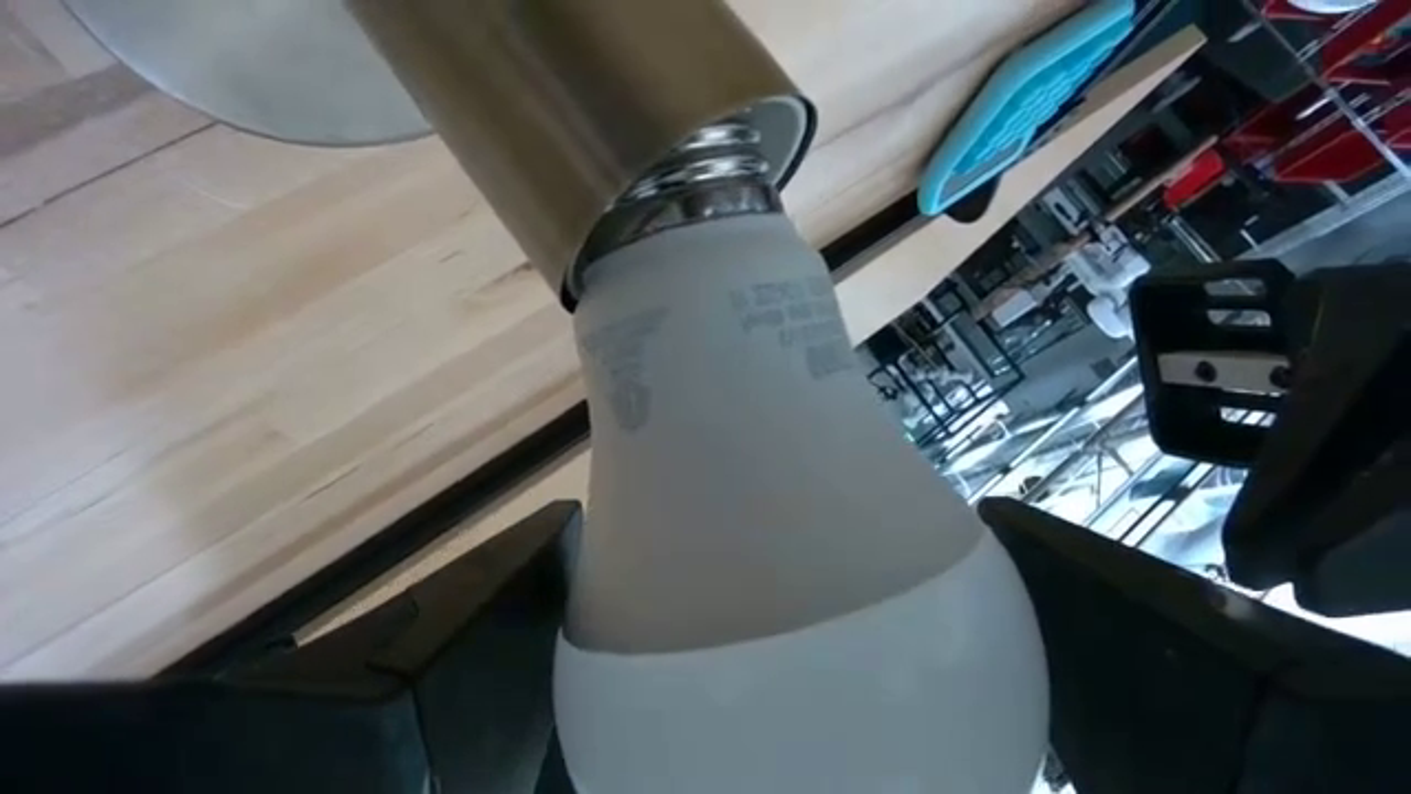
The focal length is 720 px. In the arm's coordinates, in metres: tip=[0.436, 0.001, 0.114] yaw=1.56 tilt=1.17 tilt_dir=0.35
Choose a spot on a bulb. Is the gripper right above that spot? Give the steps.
Bulb: at (801, 649)
Going straight down, the gripper lands: above the image
Offset right in the image ≈ -0.009 m
Offset up in the image ≈ 0.040 m (measured in the arm's xy plane; from this camera angle, the point appears below the landing spot)
Image right, in the arm's axes = (cos(yaw), sin(yaw)) = (cos(1.56), sin(1.56)) = (0.011, 1.000)
Image up, in the arm's axes = (-sin(yaw), cos(yaw)) = (-1.000, 0.011)
Move = offset right · image right + offset up · image up = -0.009 · (0.011, 1.000) + 0.040 · (-1.000, 0.011) = (-0.040, -0.009) m
Target = tip + move = (0.436, 0.001) + (-0.040, -0.009) = (0.396, -0.008) m
Distance to move = √((-0.040)² + (-0.009)²) = 0.041 m
Lined up (within 0.02 m)? 0.041 ≥ 0.02, so no
